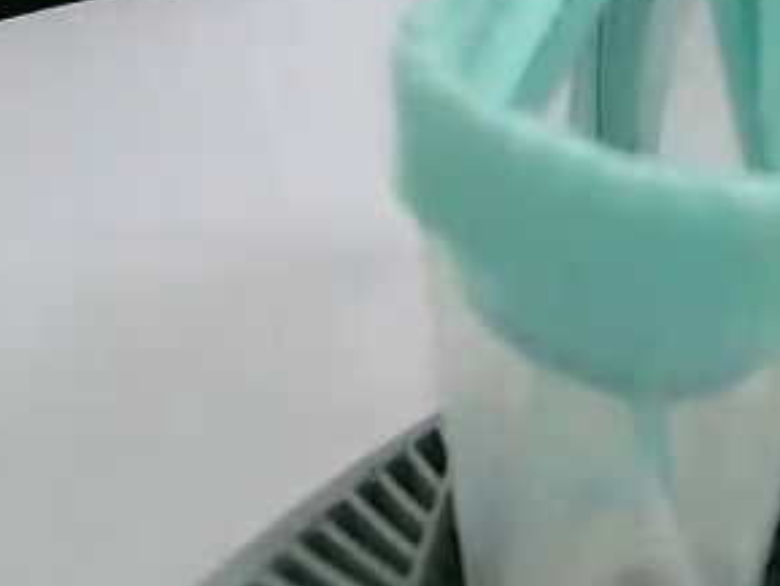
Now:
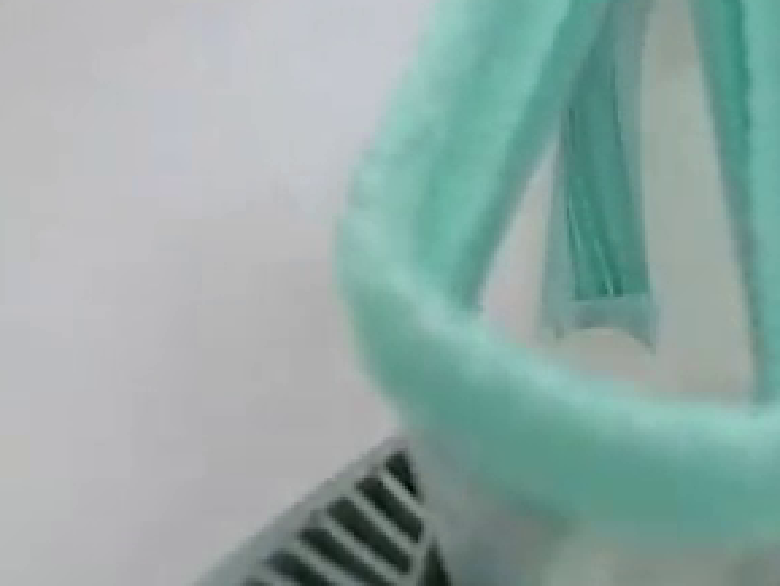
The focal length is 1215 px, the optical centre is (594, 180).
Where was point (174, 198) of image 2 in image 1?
[166, 267]
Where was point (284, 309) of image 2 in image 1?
[241, 407]
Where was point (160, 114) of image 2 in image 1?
[182, 185]
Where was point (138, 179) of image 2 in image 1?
[137, 239]
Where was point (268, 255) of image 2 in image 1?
[243, 348]
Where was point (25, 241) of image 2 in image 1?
out of view
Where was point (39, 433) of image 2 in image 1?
out of view
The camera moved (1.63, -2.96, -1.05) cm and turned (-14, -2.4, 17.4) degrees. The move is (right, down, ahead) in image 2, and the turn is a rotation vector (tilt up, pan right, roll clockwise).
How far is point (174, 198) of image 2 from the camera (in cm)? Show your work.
In image 1: (166, 267)
Lens distortion: small
With the camera's turn undone = (166, 267) rotated by (14, 2.4, -17.4) degrees = (222, 89)
Parallax in y = 89 − 198 = -109 px
Pixels from centre = 89 − 180 = -91 px
Depth = (focal length × move down − pixels from centre × move ahead) / parallax = (1215 × (-2.96) − (-91) × (-1.05)) / (-109) = (-3596.4 − 95.55) / (-109) = -3691.95 / (-109) = 33.9 cm
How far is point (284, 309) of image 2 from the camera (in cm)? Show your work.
In image 1: (241, 407)
Lens distortion: small
With the camera's turn undone = (241, 407) rotated by (14, 2.4, -17.4) degrees = (340, 195)
Parallax in y = 195 − 309 = -114 px
Pixels from centre = 195 − 180 = 15 px
Depth = (focal length × move down − pixels from centre × move ahead) / parallax = (1215 × (-2.96) − 15 × (-1.05)) / (-114) = (-3596.4 − (-15.75)) / (-114) = -3580.65 / (-114) = 31.4 cm
